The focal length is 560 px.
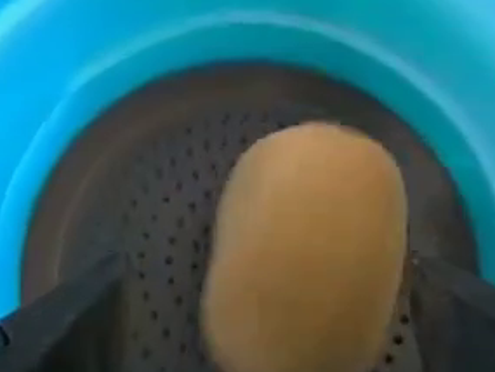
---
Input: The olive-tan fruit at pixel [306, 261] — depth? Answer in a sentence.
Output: The distance from the camera to the olive-tan fruit at pixel [306, 261] is 13.9 cm.
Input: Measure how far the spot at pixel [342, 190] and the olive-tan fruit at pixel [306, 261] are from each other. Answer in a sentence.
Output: The real-world distance between the spot at pixel [342, 190] and the olive-tan fruit at pixel [306, 261] is approximately 2.0 cm.
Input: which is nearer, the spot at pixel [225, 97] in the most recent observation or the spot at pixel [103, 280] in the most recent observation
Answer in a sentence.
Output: Between the spot at pixel [225, 97] in the most recent observation and the spot at pixel [103, 280] in the most recent observation, the one more in the foreground is the spot at pixel [103, 280] in the most recent observation.
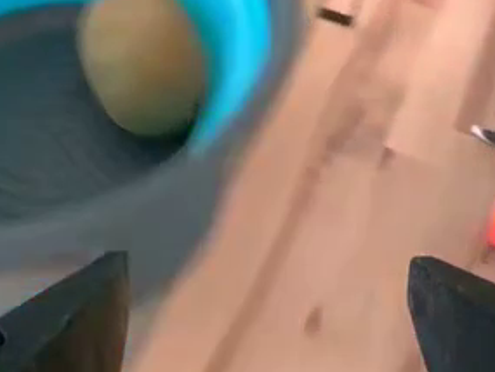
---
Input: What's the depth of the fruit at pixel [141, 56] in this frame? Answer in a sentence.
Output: Relative to the camera, the fruit at pixel [141, 56] sits at a depth of 21.7 cm.
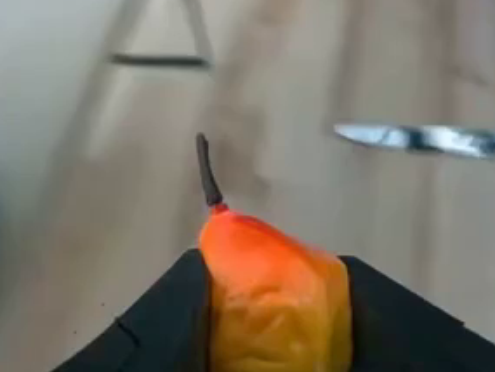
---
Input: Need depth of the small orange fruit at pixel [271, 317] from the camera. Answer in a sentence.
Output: The small orange fruit at pixel [271, 317] lies at roughly 8.9 cm from the camera.
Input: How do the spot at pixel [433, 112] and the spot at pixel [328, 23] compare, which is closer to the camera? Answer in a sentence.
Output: Between the spot at pixel [433, 112] and the spot at pixel [328, 23], the one more in the foreground is the spot at pixel [433, 112].
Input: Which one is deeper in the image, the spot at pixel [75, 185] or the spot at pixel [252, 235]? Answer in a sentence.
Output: Ranking the spot at pixel [252, 235] and the spot at pixel [75, 185] by depth, the farther comes out as the spot at pixel [75, 185].
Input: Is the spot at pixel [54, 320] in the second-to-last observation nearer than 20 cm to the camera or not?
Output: Yes
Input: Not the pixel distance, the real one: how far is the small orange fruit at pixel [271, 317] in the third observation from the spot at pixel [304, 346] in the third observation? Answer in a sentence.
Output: distance from the small orange fruit at pixel [271, 317] in the third observation to the spot at pixel [304, 346] in the third observation is roughly 0.7 cm
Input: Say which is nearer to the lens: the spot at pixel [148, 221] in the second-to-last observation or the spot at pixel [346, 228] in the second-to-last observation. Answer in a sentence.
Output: Looking at the spot at pixel [148, 221] in the second-to-last observation and the spot at pixel [346, 228] in the second-to-last observation, what sits nearer the lens is the spot at pixel [148, 221] in the second-to-last observation.
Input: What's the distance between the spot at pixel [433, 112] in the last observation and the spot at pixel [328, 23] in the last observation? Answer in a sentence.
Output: The Euclidean distance from the spot at pixel [433, 112] in the last observation to the spot at pixel [328, 23] in the last observation measures 13.8 cm.
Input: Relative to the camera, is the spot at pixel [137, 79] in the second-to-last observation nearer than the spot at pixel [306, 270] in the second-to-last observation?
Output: Yes
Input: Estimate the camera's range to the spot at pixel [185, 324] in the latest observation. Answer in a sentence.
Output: In camera coordinates, the spot at pixel [185, 324] in the latest observation has a depth of 7.6 cm.
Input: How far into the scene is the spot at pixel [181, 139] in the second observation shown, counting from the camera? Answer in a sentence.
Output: The spot at pixel [181, 139] in the second observation shown is at a depth of 23.8 cm.
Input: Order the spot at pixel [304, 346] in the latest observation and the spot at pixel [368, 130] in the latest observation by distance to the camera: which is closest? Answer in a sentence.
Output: Between the spot at pixel [304, 346] in the latest observation and the spot at pixel [368, 130] in the latest observation, the lens is nearest to the spot at pixel [304, 346] in the latest observation.
